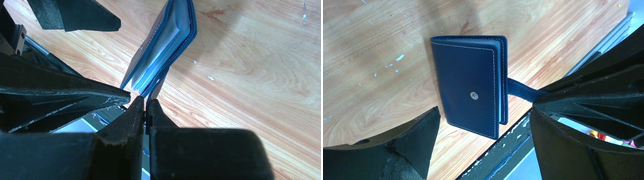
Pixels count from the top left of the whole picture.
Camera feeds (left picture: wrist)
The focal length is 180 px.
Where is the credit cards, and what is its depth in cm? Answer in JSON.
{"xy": [161, 44], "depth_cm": 15.0}
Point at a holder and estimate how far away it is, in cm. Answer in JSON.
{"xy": [184, 19], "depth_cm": 14.4}
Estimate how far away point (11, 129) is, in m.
0.11
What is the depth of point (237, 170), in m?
0.03
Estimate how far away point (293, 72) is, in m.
0.16
